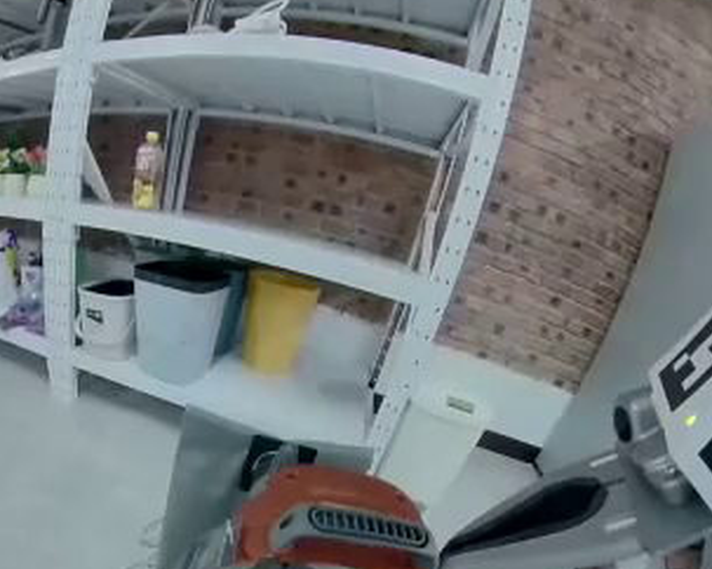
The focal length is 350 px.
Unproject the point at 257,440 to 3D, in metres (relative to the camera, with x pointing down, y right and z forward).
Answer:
(0.185, -0.115, 0.382)

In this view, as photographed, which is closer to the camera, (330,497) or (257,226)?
(330,497)

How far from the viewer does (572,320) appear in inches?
54.14

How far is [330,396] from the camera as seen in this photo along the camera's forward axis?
40.71 inches

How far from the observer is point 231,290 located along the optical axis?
3.236ft

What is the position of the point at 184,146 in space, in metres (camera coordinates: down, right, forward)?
(-0.563, -0.627, 1.291)

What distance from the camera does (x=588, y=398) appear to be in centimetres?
130.3

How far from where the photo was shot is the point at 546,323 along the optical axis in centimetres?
138.4

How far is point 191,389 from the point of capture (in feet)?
2.72

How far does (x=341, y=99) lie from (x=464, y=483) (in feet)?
4.07

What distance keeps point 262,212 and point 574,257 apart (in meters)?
1.20

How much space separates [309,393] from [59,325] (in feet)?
2.54

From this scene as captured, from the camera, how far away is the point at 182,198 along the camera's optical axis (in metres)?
1.32

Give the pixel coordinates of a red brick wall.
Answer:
[588, 149]

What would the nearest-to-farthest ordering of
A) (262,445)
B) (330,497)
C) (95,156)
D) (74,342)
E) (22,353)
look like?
(330,497) → (262,445) → (74,342) → (22,353) → (95,156)

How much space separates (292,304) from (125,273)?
0.93 meters

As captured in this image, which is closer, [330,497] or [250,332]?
[330,497]

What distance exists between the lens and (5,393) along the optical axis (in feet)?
2.46
